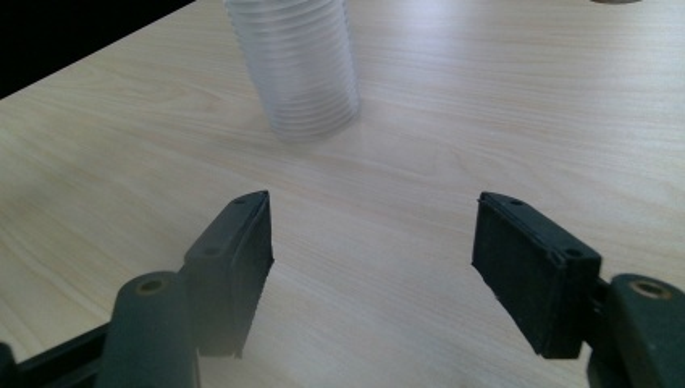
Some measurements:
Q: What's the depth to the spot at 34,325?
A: ~17.2cm
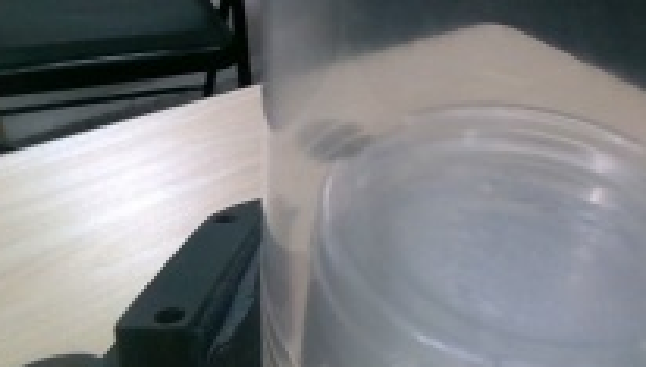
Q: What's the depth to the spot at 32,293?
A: ~31.4cm
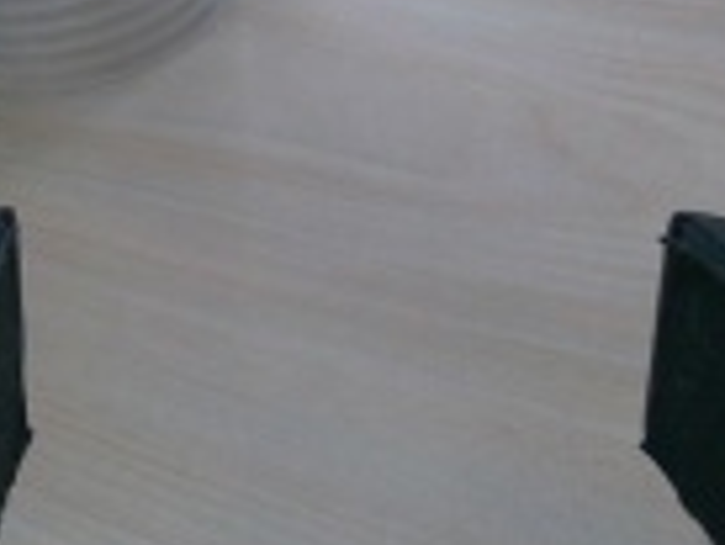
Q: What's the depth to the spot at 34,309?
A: ~19.7cm
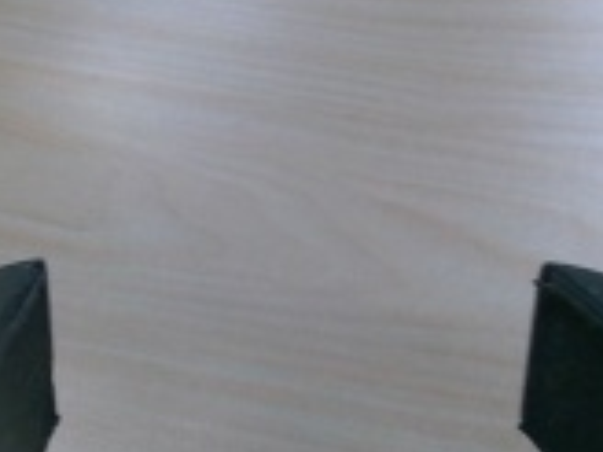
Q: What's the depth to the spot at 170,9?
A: ~25.7cm
